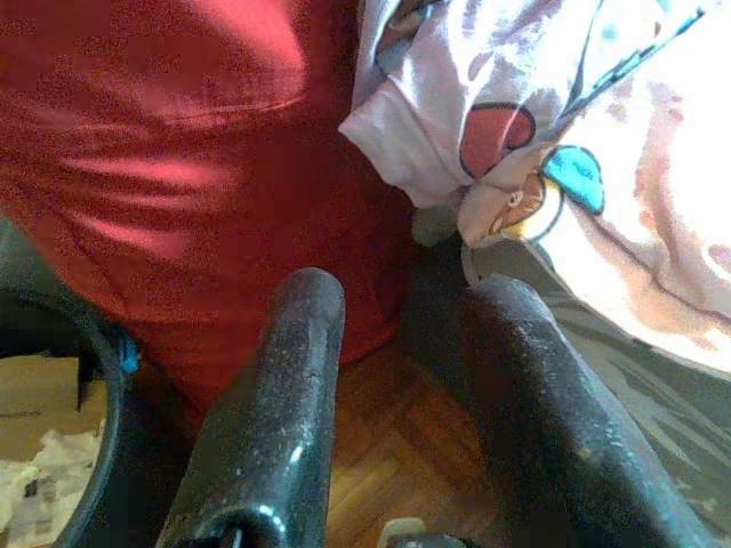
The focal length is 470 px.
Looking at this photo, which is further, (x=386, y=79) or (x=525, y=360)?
(x=386, y=79)

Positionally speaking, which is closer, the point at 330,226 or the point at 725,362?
the point at 725,362

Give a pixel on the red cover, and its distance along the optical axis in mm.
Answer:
(195,170), 340 mm

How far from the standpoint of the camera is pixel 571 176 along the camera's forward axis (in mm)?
296

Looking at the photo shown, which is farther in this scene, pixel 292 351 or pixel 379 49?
pixel 379 49

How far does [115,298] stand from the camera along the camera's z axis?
0.409m

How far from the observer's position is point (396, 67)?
12.63 inches

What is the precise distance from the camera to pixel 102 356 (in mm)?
394

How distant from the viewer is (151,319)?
17.23 inches

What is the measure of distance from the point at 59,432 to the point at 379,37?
1.683ft

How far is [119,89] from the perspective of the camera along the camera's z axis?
0.258 meters

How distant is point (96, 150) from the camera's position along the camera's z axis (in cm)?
28.6

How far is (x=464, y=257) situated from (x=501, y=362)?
42.8 cm

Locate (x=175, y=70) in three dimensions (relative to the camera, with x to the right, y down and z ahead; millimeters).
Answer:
(-110, -117, 264)

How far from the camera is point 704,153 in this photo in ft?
1.024

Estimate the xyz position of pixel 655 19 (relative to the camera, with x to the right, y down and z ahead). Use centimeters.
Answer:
(21.7, -18.9, 34.1)

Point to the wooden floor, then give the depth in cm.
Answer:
(400,446), 63.5 cm

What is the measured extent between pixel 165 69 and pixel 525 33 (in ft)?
0.778

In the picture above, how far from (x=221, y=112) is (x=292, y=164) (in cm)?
9.0
